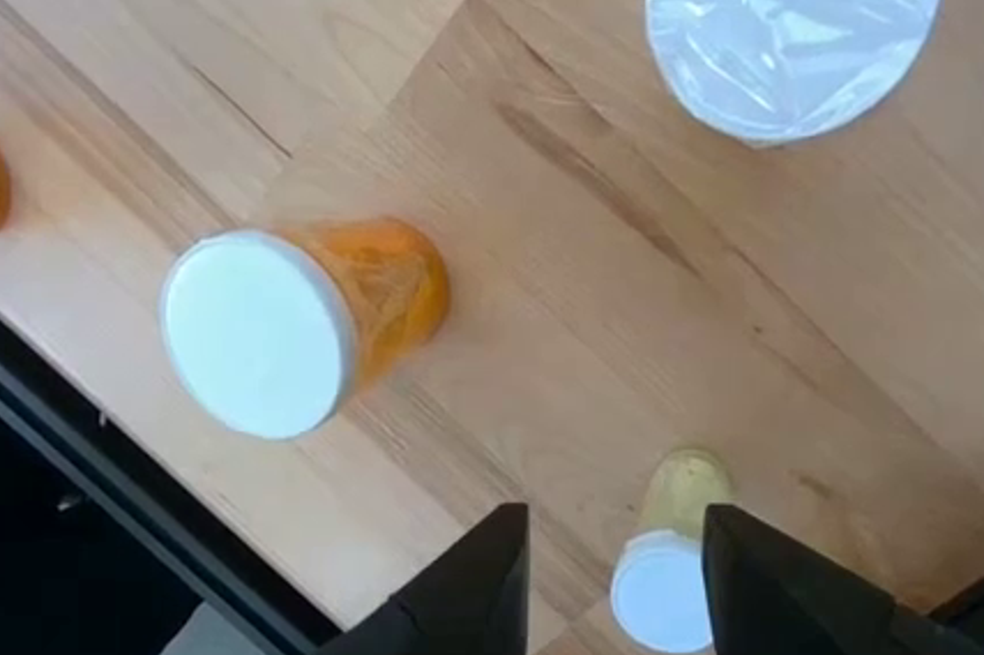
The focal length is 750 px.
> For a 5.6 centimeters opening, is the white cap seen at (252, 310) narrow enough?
yes
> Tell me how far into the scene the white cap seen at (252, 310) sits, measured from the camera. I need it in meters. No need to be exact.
Around 0.15 meters.
